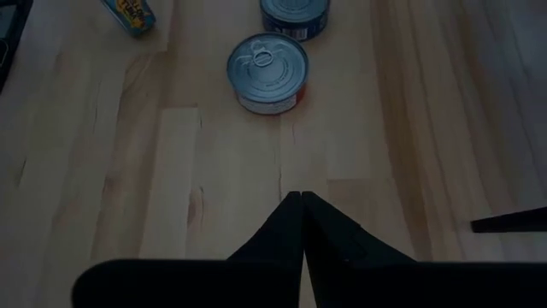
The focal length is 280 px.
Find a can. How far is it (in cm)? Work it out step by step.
Pixel: (268, 65)
Opposite edges: (267, 32), (267, 114)
Apparent span = 114 - 32 = 82 px
True span ≈ 9.1 cm
Depth = focal length · true span / apparent span = 280 · 9.1 / 82 = 31.1 cm
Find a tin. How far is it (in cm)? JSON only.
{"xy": [135, 25], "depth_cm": 33.1}
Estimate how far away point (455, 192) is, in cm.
27.2
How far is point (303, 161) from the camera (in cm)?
28.9
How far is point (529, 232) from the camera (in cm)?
25.7
